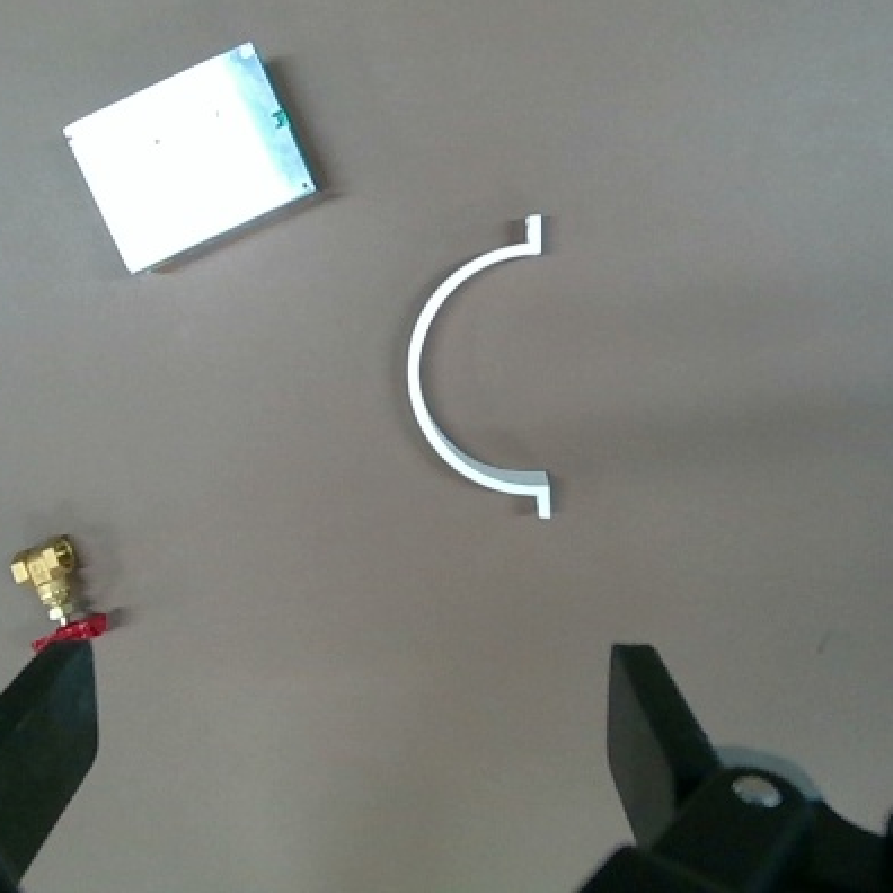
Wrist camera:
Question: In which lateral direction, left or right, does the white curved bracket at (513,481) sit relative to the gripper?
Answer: Right, judging by the image.

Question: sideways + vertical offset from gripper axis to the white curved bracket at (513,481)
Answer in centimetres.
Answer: Move the gripper 8.1 centimetres to the right and 5.4 centimetres down.

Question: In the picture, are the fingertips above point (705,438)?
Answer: No.

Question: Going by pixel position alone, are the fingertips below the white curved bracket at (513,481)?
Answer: Yes.

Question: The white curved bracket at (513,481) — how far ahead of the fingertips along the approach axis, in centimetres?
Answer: Roughly 41.7 centimetres.

